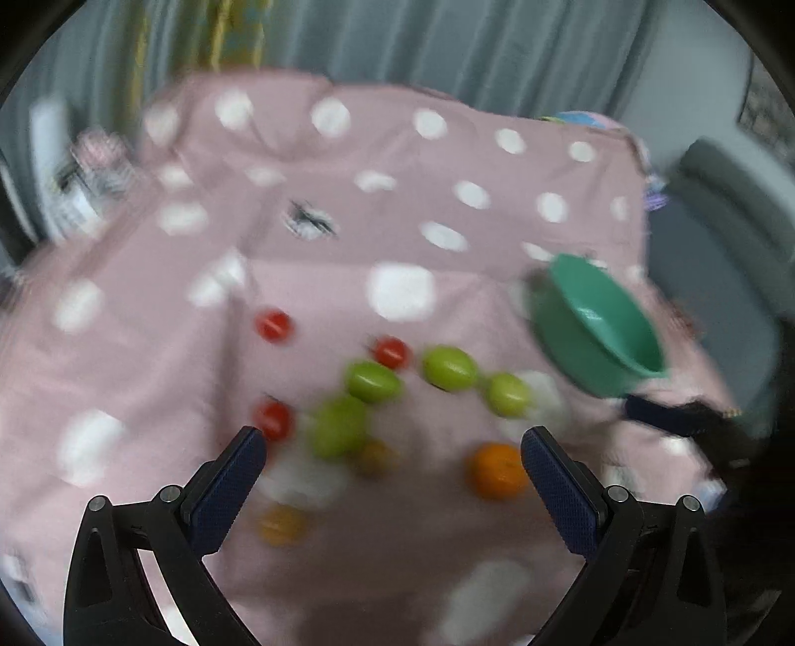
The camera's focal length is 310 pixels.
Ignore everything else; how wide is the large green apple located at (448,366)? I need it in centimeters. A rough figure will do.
5 centimeters.
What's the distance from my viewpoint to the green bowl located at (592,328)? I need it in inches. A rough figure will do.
10 inches.
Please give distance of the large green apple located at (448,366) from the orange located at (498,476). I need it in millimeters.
95 millimeters.
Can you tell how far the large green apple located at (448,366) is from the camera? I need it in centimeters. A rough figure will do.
24 centimeters.
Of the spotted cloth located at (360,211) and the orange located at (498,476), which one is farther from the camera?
The spotted cloth.
